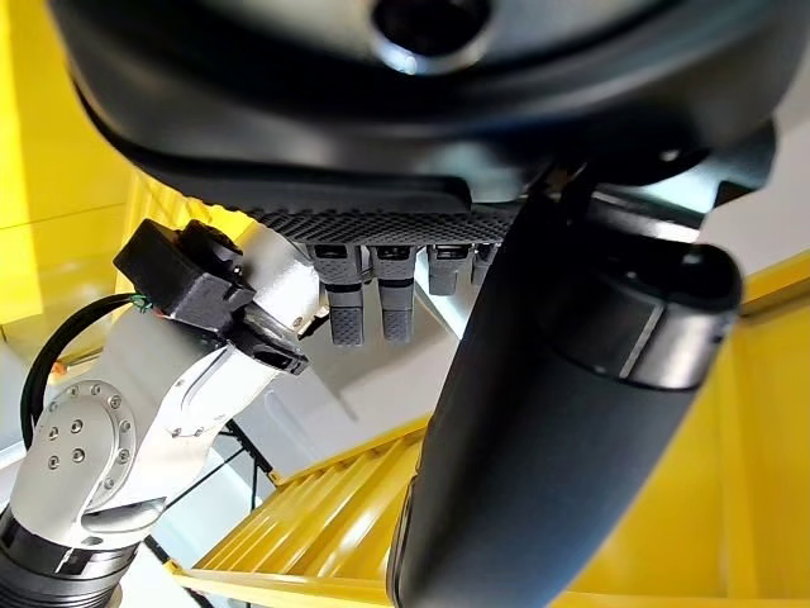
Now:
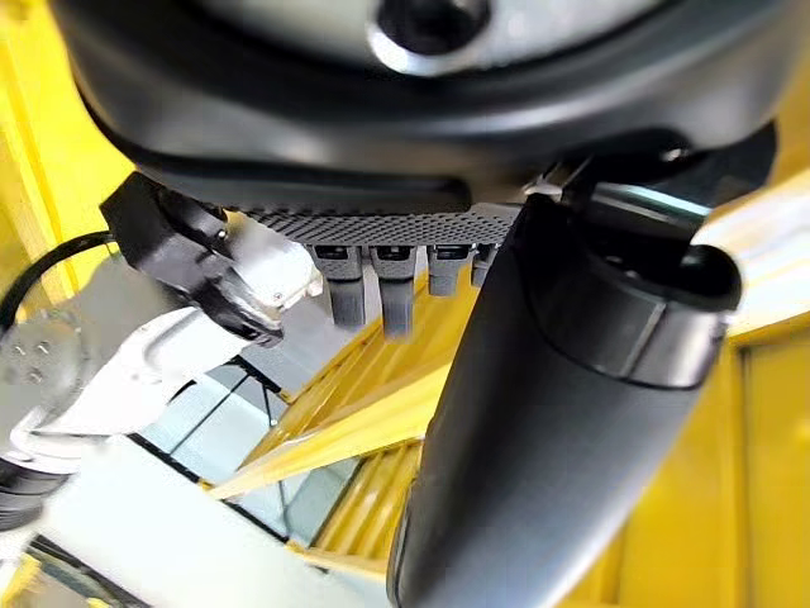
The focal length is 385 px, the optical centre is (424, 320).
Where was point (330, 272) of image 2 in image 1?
on the gripper
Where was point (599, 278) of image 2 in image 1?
on the gripper
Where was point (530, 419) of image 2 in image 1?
on the gripper
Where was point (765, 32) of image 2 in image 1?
on the gripper
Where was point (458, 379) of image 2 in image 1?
on the gripper
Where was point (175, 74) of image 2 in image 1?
on the gripper
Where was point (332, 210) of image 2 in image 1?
on the gripper
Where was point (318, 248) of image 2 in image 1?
on the gripper
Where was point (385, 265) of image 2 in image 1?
on the gripper
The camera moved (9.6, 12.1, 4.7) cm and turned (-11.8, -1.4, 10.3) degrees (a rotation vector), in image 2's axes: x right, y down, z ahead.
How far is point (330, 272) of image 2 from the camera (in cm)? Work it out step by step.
Match in image 1: it moves with the camera, so can't triangulate
Estimated depth ≈ 13.9 cm
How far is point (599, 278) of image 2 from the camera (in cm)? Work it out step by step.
Match in image 1: it moves with the camera, so can't triangulate
Estimated depth ≈ 4.8 cm
